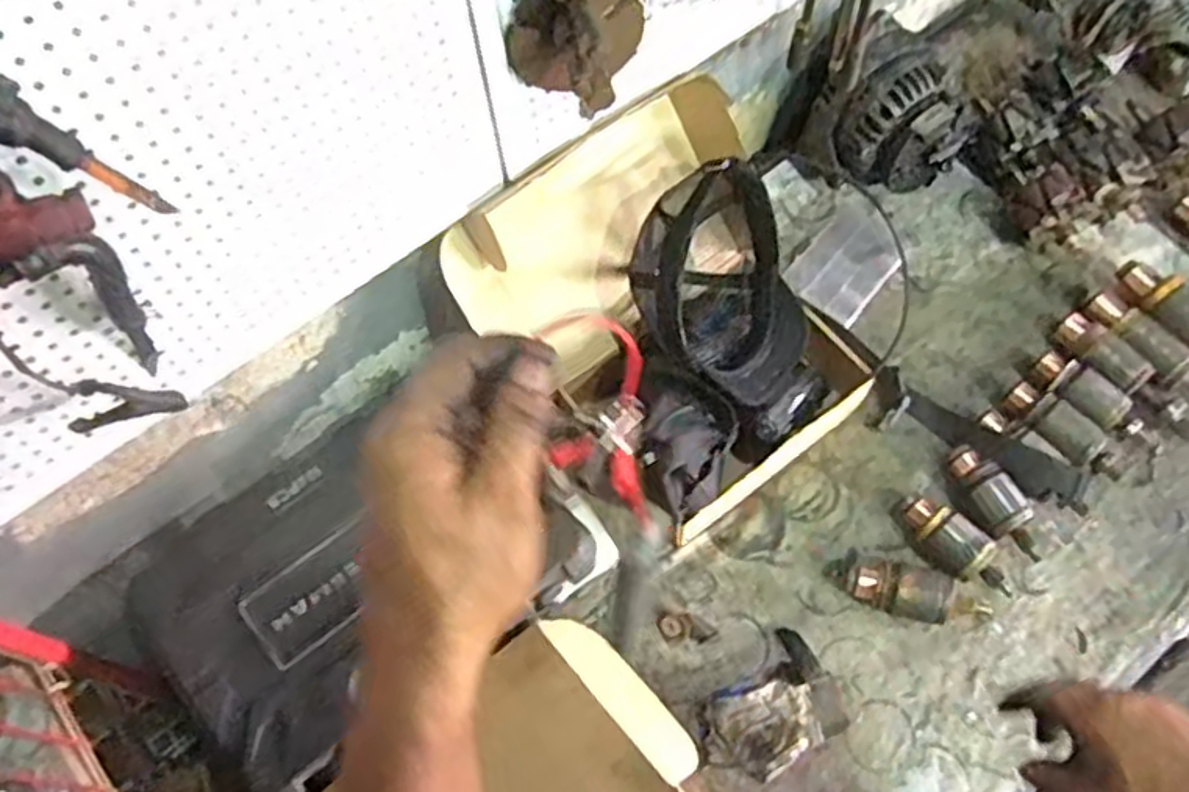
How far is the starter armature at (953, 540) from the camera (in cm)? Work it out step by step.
Endpoints: (896, 512), (1012, 592)
True span ≈ 14.4 cm
Apparent span = √((1012 − 896)² + (592 − 512)²) = 141 px
Focal length ≈ 900 px
Depth = focal length × true span ÷ apparent span = 900 × 14.4 ÷ 141 = 91.9 cm
